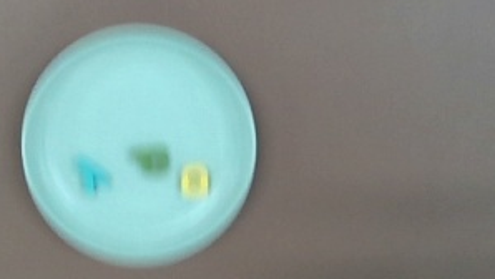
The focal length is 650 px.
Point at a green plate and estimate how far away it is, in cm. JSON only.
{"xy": [137, 132], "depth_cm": 56.0}
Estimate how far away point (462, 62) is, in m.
0.55
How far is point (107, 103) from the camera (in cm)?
55.6
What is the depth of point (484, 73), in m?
0.56
